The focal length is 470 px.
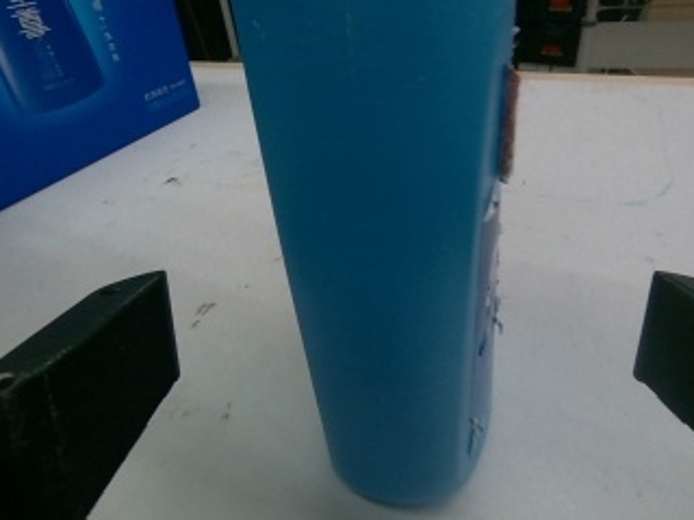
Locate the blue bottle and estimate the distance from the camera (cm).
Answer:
(391, 250), 7.9 cm

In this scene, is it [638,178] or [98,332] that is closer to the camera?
[98,332]

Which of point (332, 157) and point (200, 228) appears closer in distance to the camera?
point (332, 157)

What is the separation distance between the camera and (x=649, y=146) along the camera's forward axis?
289 millimetres

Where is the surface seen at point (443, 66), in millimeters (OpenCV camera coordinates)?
(13, -26, 64)

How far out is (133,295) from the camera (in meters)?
0.08

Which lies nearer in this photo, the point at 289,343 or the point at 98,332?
the point at 98,332

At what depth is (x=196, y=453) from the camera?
0.506 ft

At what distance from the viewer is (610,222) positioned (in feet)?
0.75

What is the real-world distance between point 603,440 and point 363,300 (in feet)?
0.34

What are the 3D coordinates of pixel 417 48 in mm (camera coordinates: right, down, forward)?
(9, -28, 61)

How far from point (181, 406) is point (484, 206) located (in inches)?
5.37

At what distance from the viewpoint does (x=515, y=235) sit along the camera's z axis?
0.23 metres

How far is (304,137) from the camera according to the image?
0.07 meters

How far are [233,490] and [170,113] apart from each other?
1.166 ft

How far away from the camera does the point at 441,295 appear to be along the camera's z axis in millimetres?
86

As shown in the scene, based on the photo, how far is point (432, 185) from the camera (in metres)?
0.07

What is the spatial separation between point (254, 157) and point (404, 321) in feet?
0.91
